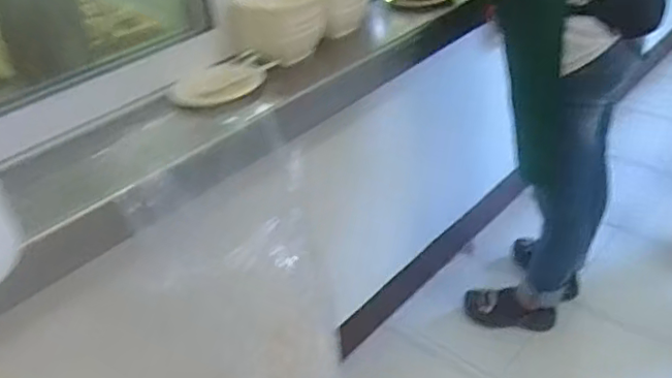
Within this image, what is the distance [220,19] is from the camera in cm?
108.0

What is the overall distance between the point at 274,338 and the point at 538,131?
0.744m

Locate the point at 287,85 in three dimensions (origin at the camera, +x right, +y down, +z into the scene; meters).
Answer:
(-0.087, -0.186, 1.098)

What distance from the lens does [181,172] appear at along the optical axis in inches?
33.88

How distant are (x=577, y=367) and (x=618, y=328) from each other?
0.184 m

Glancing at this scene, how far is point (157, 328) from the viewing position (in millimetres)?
912

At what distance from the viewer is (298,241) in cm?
97.5

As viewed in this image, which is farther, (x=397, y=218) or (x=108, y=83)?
(x=397, y=218)

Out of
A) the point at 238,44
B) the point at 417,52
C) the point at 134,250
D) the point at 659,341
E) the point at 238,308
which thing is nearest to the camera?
the point at 134,250

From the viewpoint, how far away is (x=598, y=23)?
115.4cm

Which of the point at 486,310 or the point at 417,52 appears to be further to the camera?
the point at 486,310

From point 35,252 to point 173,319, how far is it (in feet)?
0.883

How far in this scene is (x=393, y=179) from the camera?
1.672 metres

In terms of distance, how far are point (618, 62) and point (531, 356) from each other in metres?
0.793

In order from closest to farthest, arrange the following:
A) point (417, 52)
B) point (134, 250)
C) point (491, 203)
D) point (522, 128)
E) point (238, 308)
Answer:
point (134, 250) < point (238, 308) < point (417, 52) < point (522, 128) < point (491, 203)

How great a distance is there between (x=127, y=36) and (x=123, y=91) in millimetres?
255

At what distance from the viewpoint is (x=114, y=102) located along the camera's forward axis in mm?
979

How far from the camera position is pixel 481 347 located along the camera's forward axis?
5.288ft

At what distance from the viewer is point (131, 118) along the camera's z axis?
962 millimetres

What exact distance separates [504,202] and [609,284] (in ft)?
1.272

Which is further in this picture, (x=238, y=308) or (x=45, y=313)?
(x=238, y=308)

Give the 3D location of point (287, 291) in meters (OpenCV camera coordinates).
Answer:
(-0.081, 0.172, 1.032)

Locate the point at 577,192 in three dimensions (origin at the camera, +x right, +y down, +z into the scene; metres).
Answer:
(0.548, 0.008, 1.400)
